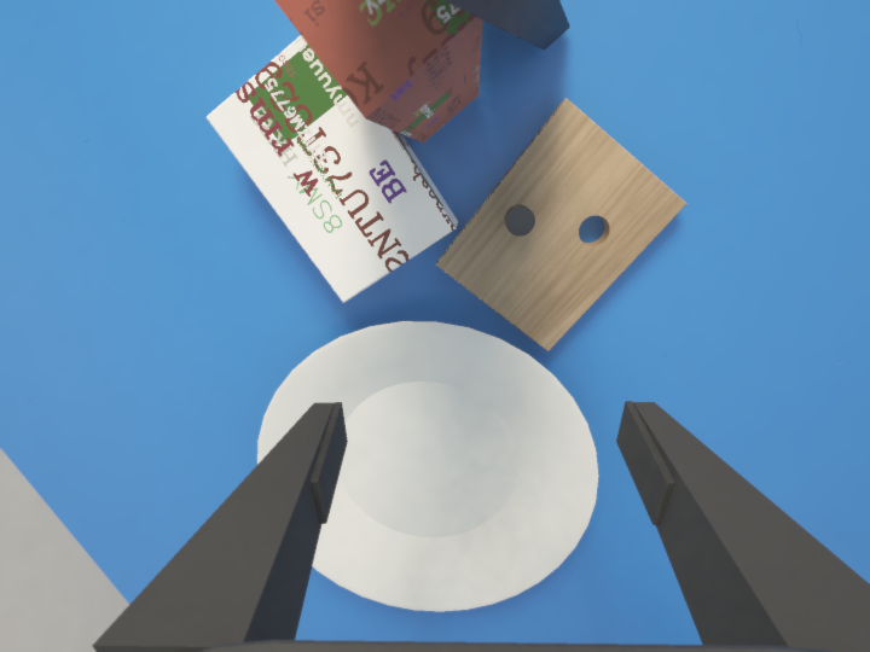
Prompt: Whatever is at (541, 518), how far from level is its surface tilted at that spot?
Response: Around 25°

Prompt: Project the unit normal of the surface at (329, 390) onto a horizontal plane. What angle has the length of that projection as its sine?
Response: Around 25°

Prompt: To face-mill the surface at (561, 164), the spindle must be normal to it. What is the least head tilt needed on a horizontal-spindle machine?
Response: Around 90°

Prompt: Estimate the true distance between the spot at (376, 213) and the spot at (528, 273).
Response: Around 7.9 cm

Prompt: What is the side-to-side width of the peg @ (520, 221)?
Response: Around 1.3 cm

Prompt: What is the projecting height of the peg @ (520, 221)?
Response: Around 1.0 cm

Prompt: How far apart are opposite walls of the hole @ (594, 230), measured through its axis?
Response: Around 1.4 cm

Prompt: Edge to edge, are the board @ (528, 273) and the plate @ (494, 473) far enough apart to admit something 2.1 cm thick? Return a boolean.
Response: False

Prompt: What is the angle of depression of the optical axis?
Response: Around 71°

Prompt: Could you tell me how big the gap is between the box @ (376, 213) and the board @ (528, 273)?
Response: Around 0.4 cm

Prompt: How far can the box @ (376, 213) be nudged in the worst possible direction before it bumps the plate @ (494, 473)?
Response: Around 1.7 cm

